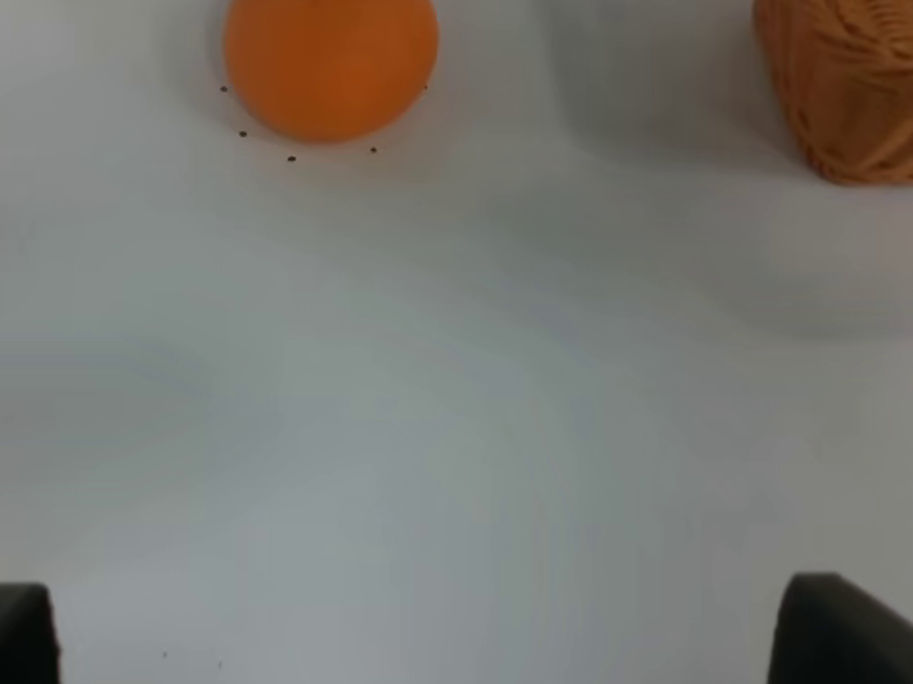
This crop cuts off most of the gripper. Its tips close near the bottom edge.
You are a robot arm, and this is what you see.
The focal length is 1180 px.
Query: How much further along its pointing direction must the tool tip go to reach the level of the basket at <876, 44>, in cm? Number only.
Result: 30.5
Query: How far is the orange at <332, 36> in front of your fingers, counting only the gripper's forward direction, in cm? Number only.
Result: 35.1
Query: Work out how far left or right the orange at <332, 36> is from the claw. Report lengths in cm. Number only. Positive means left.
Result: 2.1
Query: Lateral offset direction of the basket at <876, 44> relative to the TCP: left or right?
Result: right
